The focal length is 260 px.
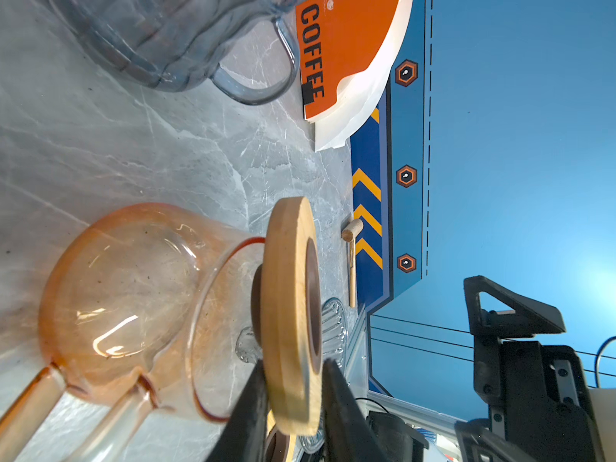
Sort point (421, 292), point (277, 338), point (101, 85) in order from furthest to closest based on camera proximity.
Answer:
point (421, 292)
point (101, 85)
point (277, 338)

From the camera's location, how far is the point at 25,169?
0.108 meters

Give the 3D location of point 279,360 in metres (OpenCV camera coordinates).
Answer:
(-0.009, 0.036, 0.078)

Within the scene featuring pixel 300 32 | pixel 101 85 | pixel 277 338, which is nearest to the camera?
pixel 277 338

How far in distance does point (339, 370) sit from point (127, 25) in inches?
6.25

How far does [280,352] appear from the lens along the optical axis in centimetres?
7.7

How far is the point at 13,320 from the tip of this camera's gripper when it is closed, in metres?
0.124

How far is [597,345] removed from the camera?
535mm

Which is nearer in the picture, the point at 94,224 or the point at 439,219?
the point at 94,224

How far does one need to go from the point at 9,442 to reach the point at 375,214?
631mm

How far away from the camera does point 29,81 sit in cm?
10.7

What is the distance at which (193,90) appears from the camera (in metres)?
0.187

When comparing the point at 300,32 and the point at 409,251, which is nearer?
the point at 300,32

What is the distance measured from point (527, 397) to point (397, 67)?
553mm

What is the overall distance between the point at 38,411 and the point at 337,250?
1.430 feet

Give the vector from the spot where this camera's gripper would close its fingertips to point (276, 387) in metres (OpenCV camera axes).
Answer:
(-0.005, -0.005, -0.016)

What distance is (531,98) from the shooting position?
478 millimetres

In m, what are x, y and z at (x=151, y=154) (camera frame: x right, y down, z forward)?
(-0.099, -0.046, 0.160)

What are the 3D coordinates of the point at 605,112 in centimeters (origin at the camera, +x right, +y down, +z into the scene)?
(49.0, -18.4, 44.7)

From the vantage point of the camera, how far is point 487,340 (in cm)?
25.0

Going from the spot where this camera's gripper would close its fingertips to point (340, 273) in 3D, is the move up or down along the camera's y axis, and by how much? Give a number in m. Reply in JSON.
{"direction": "down", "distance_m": 0.030}

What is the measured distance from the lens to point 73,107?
122 millimetres

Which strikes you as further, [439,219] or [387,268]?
[387,268]

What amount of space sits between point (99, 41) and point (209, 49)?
49 millimetres

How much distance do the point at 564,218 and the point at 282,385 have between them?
0.648 m

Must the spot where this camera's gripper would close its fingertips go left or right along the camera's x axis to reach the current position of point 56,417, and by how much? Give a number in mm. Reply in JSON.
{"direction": "left", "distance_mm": 117}

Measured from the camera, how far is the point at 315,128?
14.60 inches
